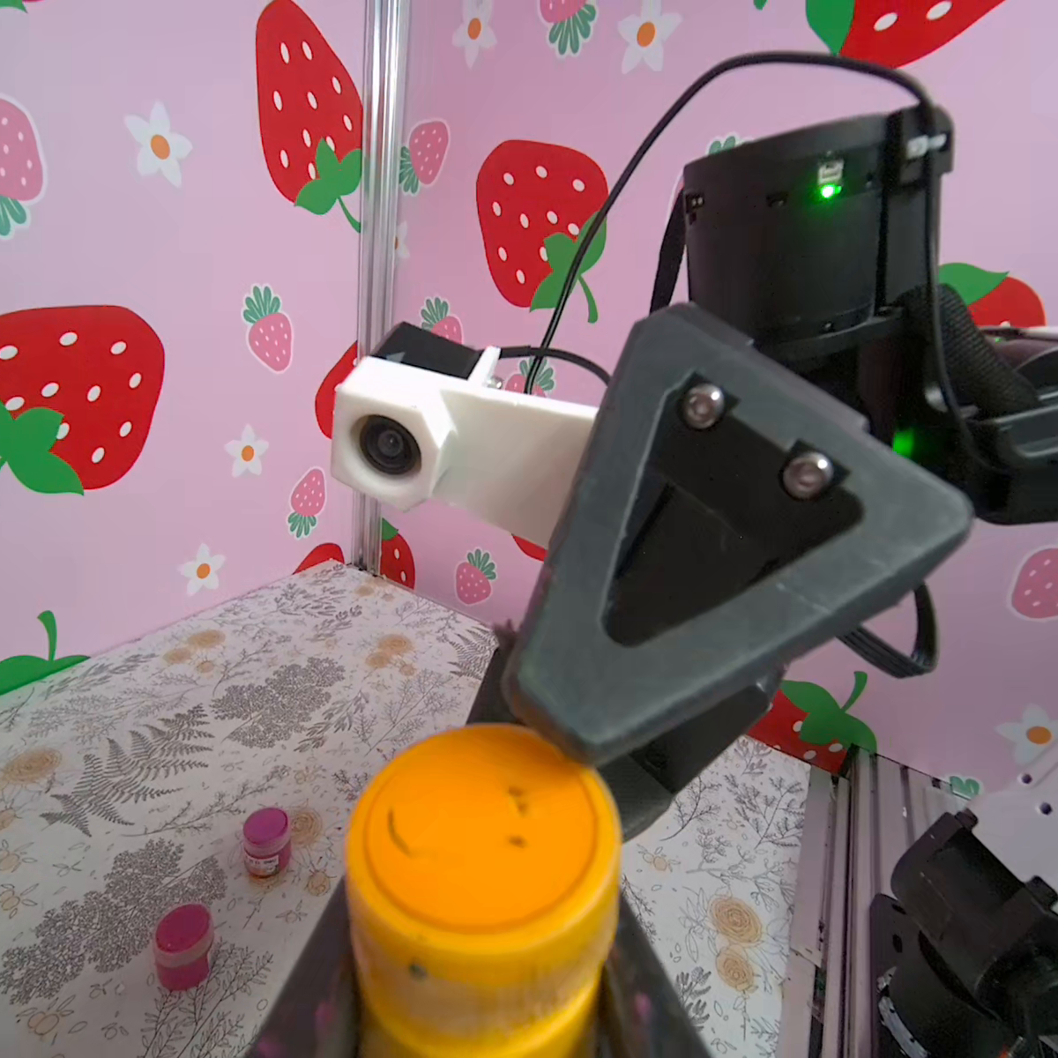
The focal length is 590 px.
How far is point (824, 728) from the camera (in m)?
0.66
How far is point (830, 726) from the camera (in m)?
0.66
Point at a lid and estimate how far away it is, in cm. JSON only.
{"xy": [478, 815], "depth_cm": 7.1}
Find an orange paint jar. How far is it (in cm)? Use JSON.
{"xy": [483, 915], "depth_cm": 6.1}
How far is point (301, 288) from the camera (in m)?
0.73
